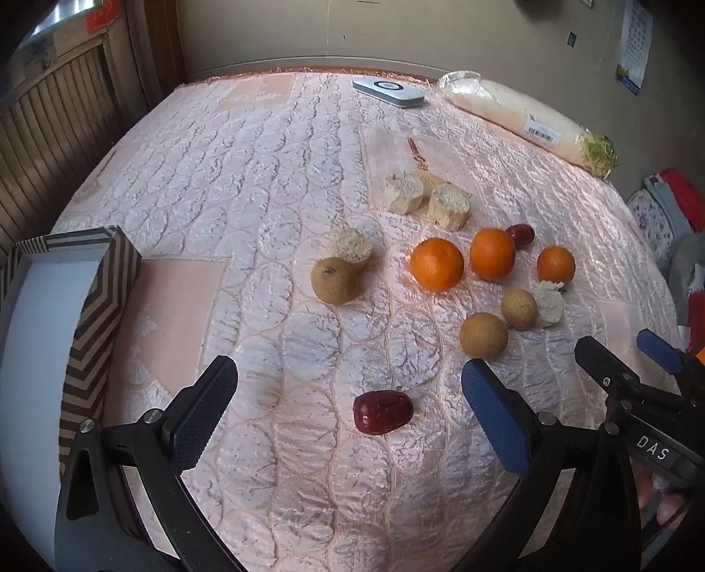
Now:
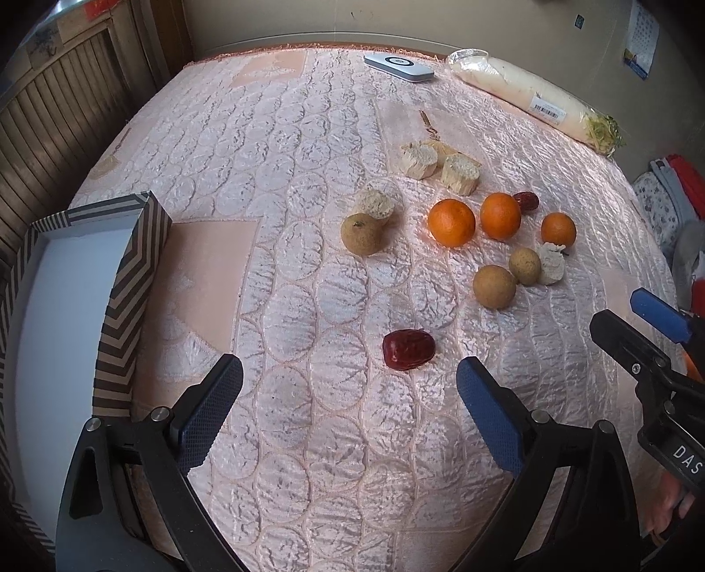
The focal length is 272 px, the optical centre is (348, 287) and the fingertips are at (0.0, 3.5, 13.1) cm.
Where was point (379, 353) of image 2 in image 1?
[350, 415]
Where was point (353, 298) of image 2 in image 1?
[322, 352]
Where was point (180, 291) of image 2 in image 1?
[145, 335]
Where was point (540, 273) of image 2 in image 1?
[536, 317]
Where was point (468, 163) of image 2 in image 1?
[457, 194]
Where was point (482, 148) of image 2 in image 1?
[474, 176]
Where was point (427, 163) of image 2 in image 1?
[412, 197]
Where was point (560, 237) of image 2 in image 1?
[558, 274]
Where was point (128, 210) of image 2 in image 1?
[97, 244]
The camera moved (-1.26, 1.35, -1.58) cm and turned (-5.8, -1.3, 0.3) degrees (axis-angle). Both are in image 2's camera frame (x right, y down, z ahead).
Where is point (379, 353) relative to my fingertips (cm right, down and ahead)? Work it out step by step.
Same point in image 1: (350, 415)
Lens distortion: too large to triangulate
Depth by eye ≈ 14.4 cm
Right of the camera = (x − centre x) × depth / focal length = (379 − 348) × 14.4 / 272 = 1.6 cm
Down from the camera = (y − centre y) × depth / focal length = (353 − 287) × 14.4 / 272 = 3.5 cm
Offset = (right, down, depth) − fingertips = (1.6, 3.5, 14.4) − (0.0, 3.5, 13.1) = (1.6, 0.0, 1.3) cm
Would the fingertips close on that exact spot? maybe
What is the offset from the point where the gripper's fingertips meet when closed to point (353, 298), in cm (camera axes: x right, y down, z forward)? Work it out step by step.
Same point in image 1: (322, 352)
Lens distortion: small
With the camera's turn undone = (322, 352) rotated by (5.8, 1.3, -0.3) degrees = (329, 324)
Disparity in y = 324 − 298 = 26 px
Pixels from centre = 324 − 287 = 37 px
Depth = (focal length × move down − pixels from centre × move ahead) / disparity = (272 × 1.35 − 37 × (-1.58)) / 26 = (367.2 − (-58.46)) / 26 = 425.66 / 26 = 16.4 cm
Right of the camera = (x − centre x) × depth / focal length = (353 − 348) × 16.4 / 272 = 0.3 cm
Down from the camera = (y − centre y) × depth / focal length = (298 − 287) × 16.4 / 272 = 0.7 cm
Offset = (right, down, depth) − fingertips = (0.3, 0.7, 16.4) − (0.0, 3.5, 13.1) = (0.3, -2.8, 3.3) cm
Would the fingertips close on that exact spot? no
